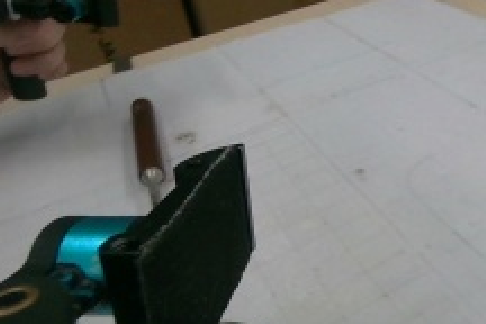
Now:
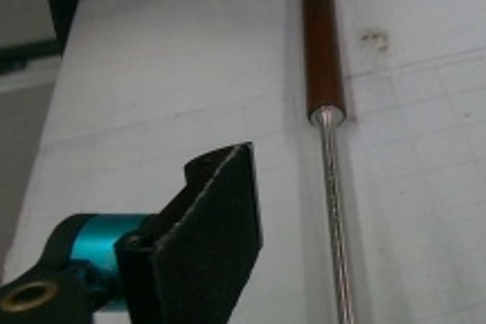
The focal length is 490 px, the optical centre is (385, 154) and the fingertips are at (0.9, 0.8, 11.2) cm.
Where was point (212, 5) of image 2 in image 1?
[66, 142]
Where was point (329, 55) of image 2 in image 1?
[152, 146]
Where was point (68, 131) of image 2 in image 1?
out of view
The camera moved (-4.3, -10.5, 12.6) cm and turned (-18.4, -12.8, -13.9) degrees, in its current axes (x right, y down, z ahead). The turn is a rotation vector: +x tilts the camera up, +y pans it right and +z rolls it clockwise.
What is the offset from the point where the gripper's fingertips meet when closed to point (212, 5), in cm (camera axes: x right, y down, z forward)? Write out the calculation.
In image 1: (66, 142)
Lens distortion: small
Corrected for the turn = (66, 142) rotated by (18.4, 12.8, 13.9) degrees = (215, -74)
Parallax in y = -74 - 5 = -79 px
Pixels from centre = -74 - 154 = -228 px
Depth = (focal length × move down - pixels from centre × move ahead) / parallax = (490 × (-10.5) - (-228) × 12.6) / (-79) = (-5145 - (-2872.8)) / (-79) = -2272.2 / (-79) = 28.8 cm
Right of the camera = (x - centre x) × depth / focal length = (212 - 385) × 28.8 / 490 = -10.2 cm
Down from the camera = (y - centre y) × depth / focal length = (5 - 154) × 28.8 / 490 = -8.8 cm
Offset = (right, down, depth) - fingertips = (-10.2, -8.8, 28.8) - (0.9, 0.8, 11.2) = (-11.1, -9.6, 17.6) cm
Would the fingertips close on that exact spot? no
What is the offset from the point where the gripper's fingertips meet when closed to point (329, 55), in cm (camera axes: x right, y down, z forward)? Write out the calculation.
In image 1: (152, 146)
Lens distortion: small
Corrected for the turn = (152, 146) rotated by (18.4, 12.8, 13.9) degrees = (291, -54)
Parallax in y = -54 - 55 = -109 px
Pixels from centre = -54 - 154 = -208 px
Depth = (focal length × move down - pixels from centre × move ahead) / parallax = (490 × (-10.5) - (-208) × 12.6) / (-109) = (-5145 - (-2620.8)) / (-109) = -2524.2 / (-109) = 23.2 cm
Right of the camera = (x - centre x) × depth / focal length = (329 - 385) × 23.2 / 490 = -2.7 cm
Down from the camera = (y - centre y) × depth / focal length = (55 - 154) × 23.2 / 490 = -4.7 cm
Offset = (right, down, depth) - fingertips = (-2.7, -4.7, 23.2) - (0.9, 0.8, 11.2) = (-3.6, -5.5, 12.0) cm
Would the fingertips close on that exact spot? no
